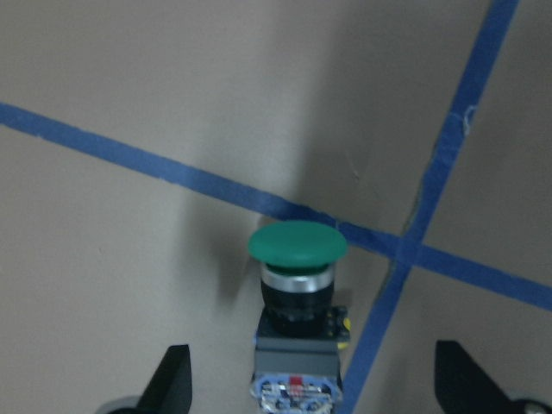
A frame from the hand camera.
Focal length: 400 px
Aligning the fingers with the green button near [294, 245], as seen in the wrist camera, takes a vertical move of 45mm up.
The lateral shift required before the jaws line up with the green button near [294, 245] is 6mm to the left.
